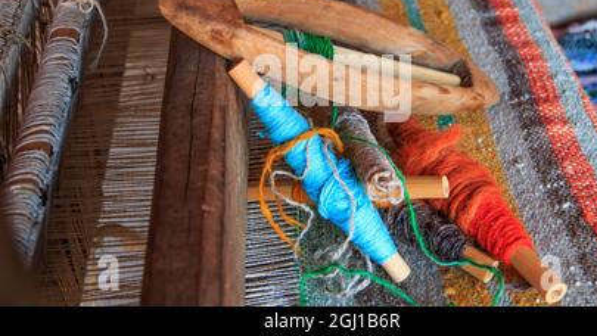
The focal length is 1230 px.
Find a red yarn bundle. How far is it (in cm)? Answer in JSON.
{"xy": [463, 187], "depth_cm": 97.1}
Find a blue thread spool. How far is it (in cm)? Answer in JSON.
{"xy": [322, 174], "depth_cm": 92.9}
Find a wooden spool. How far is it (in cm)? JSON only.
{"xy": [336, 25], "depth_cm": 101.3}
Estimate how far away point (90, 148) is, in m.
1.052
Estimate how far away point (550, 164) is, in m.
1.039
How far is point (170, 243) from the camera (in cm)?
80.2
